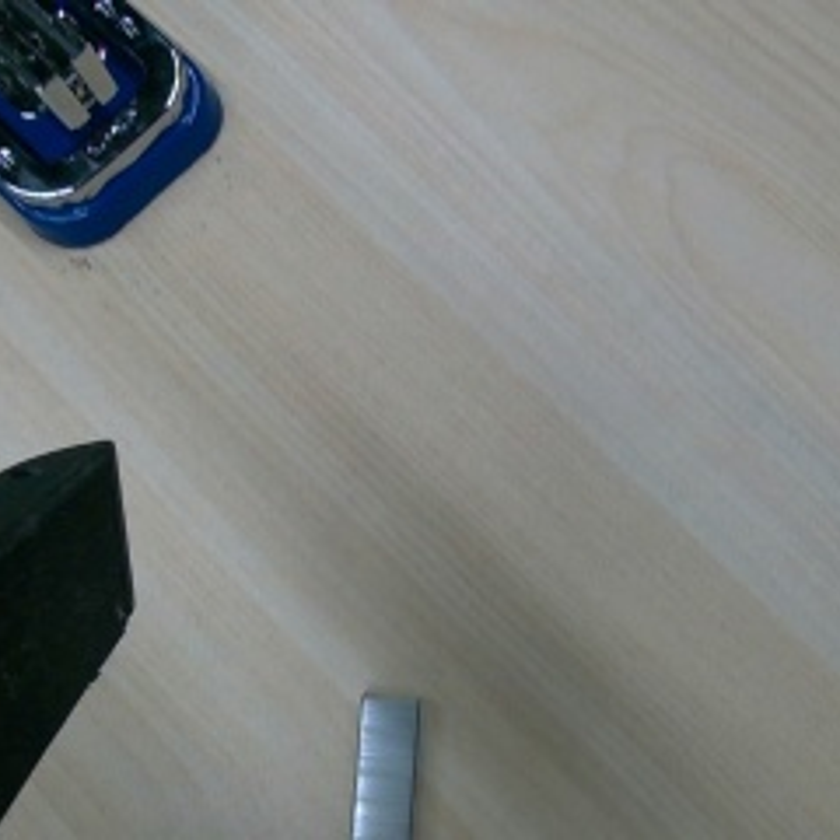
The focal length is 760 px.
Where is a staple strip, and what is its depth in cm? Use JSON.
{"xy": [386, 768], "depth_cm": 15.9}
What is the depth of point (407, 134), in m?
0.20
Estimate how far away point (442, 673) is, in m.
0.17
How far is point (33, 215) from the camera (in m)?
0.18
